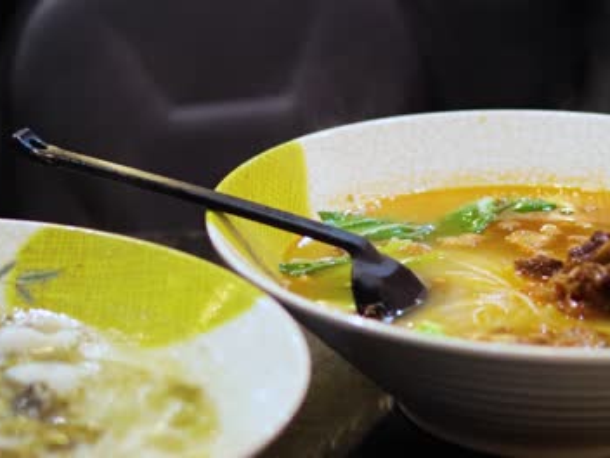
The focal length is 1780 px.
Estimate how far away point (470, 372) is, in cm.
56.8
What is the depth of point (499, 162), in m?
0.806
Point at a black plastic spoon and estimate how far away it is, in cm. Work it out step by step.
Location: (369, 264)
Edge pixels: (16, 132), (425, 295)
Apparent size = √((425 - 16)² + (295 - 132)²) = 440 px
Actual size ≈ 16.0 cm
Depth = focal length · actual size / apparent size = 1780 · 16.0 / 440 = 64.7 cm
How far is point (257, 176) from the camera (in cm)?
72.5
